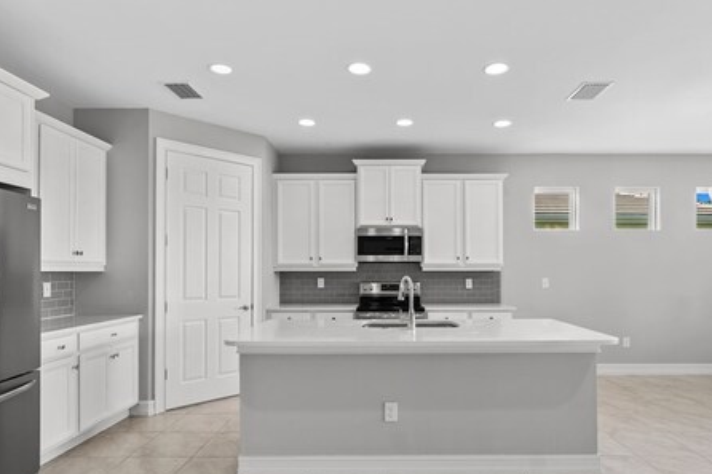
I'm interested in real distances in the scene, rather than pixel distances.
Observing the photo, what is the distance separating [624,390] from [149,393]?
472cm

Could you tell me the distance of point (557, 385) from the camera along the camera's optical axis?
2.76 m

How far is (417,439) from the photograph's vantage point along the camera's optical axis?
279cm

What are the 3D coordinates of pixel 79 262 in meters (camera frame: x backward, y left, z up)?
(-3.90, 2.20, -0.22)

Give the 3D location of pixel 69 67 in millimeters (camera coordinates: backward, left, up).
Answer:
(-3581, 2019, 1187)

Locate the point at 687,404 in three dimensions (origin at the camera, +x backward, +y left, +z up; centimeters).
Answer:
(-412, -317, -160)

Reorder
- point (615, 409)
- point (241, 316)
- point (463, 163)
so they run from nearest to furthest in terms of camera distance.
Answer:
point (615, 409)
point (241, 316)
point (463, 163)

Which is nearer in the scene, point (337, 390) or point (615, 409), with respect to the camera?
point (337, 390)

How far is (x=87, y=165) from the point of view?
160 inches

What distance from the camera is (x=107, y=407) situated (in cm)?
368

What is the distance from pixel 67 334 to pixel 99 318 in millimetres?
656

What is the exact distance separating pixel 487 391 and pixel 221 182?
3.27m

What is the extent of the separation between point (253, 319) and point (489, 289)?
281 cm

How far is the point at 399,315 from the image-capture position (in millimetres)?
4796

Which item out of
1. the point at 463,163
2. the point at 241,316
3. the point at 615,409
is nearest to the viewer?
the point at 615,409

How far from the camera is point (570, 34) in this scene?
2863mm

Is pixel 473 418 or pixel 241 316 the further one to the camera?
pixel 241 316

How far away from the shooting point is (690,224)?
5.52m

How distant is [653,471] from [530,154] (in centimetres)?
392

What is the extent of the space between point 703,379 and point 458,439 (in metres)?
4.18

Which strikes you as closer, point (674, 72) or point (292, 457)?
point (292, 457)

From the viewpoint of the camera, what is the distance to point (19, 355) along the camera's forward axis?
8.78ft

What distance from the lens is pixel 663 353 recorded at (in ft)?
17.7
